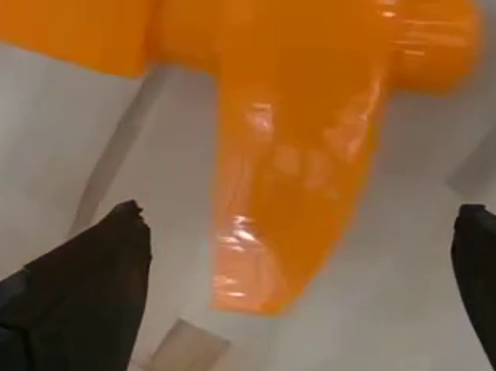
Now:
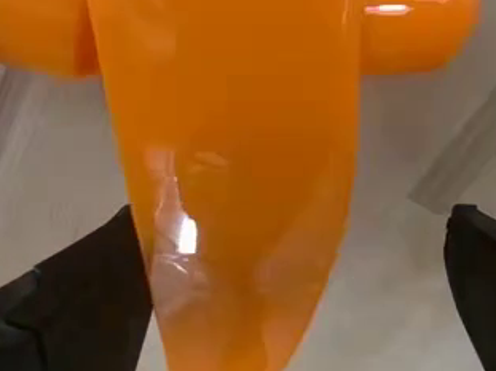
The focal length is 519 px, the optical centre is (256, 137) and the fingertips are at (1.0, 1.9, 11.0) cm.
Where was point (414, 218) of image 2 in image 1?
[447, 201]
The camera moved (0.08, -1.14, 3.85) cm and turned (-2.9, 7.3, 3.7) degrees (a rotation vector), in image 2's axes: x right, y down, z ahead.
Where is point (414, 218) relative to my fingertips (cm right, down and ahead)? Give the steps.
Same point in image 1: (447, 201)
Lens distortion: small
Without the rotation = (447, 201) rotated by (2.9, -7.3, -3.7) degrees = (377, 163)
Parallax in y = 163 - 218 = -55 px
Pixels from centre = 163 - 137 = 26 px
Depth = (focal length × move down - pixels from centre × move ahead) / parallax = (519 × (-1.14) - 26 × 3.85) / (-55) = (-591.66 - 100.1) / (-55) = -691.76 / (-55) = 12.6 cm
Right of the camera = (x - centre x) × depth / focal length = (414 - 256) × 12.6 / 519 = 3.8 cm
Down from the camera = (y - centre y) × depth / focal length = (218 - 137) × 12.6 / 519 = 2.0 cm
Offset = (right, down, depth) - fingertips = (3.8, 2.0, 12.6) - (1.0, 1.9, 11.0) = (2.8, 0.1, 1.6) cm
Is that point where the fingertips would close? no
